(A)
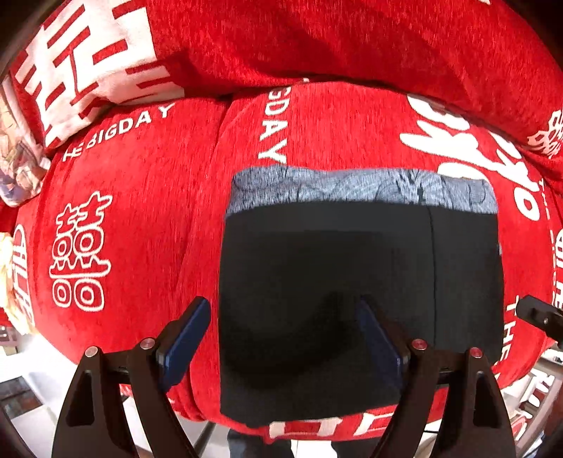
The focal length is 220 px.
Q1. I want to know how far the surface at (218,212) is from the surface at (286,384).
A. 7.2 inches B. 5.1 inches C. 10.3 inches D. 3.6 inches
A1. A

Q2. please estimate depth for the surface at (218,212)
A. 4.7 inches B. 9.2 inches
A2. B

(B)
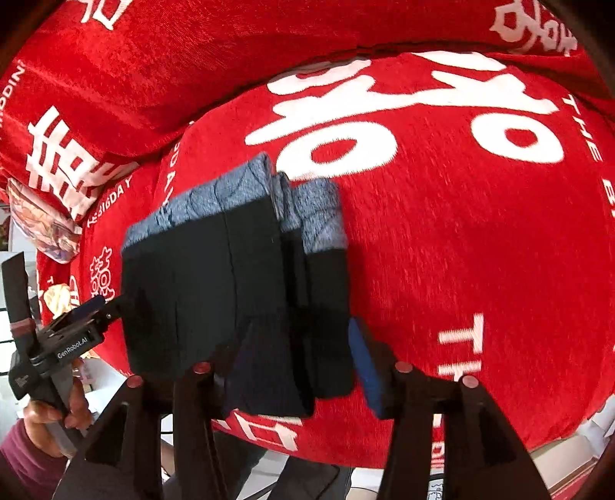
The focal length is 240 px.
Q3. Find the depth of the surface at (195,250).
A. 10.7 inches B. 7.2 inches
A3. B

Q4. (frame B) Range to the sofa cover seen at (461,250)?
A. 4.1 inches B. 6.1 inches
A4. B

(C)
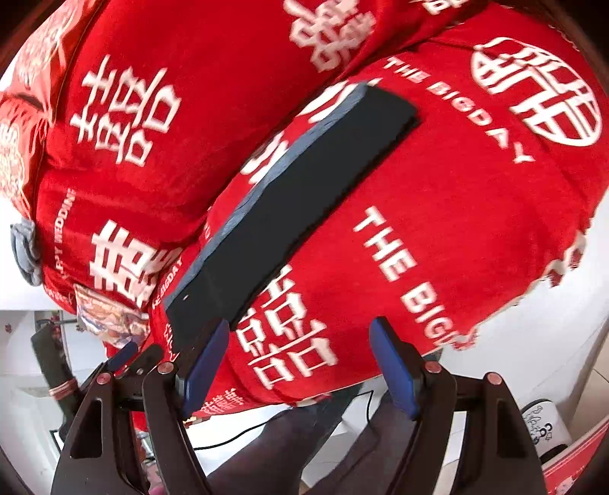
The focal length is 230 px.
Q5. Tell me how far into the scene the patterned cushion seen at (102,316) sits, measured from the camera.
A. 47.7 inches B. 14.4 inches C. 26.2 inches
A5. C

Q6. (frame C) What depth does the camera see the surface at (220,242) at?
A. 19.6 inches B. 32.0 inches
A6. A

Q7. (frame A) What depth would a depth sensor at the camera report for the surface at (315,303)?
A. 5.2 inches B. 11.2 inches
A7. A

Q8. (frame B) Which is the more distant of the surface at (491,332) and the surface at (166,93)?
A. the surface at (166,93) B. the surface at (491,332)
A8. A

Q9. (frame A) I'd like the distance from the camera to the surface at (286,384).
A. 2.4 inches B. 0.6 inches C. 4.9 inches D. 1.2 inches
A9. C

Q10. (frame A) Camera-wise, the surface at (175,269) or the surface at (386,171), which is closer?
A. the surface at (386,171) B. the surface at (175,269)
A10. A

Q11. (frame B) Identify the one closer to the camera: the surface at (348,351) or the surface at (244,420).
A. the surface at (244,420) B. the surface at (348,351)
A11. B

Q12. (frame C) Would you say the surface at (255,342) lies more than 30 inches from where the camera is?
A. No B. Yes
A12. A

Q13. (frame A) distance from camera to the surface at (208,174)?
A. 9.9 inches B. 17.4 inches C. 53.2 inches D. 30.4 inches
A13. A

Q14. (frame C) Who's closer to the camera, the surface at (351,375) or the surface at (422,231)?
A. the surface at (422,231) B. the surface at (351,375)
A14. A

